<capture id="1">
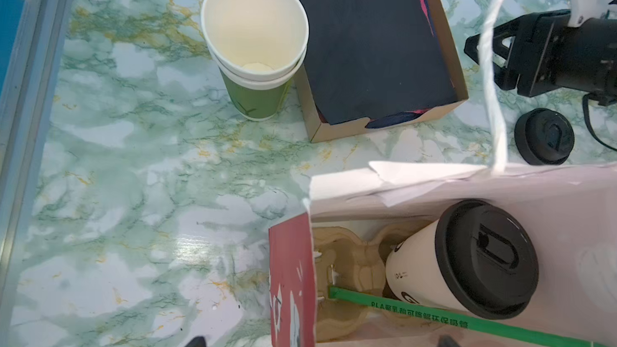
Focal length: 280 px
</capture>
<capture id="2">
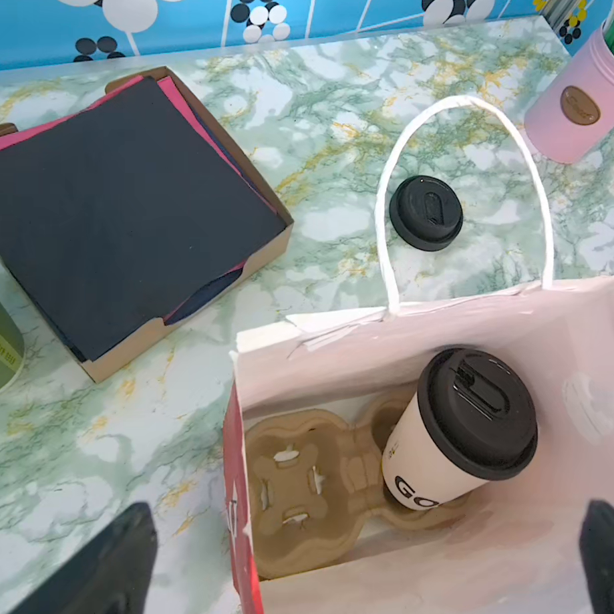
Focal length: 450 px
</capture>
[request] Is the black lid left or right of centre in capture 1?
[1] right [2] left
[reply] 1
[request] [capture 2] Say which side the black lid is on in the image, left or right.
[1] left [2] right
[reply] 2
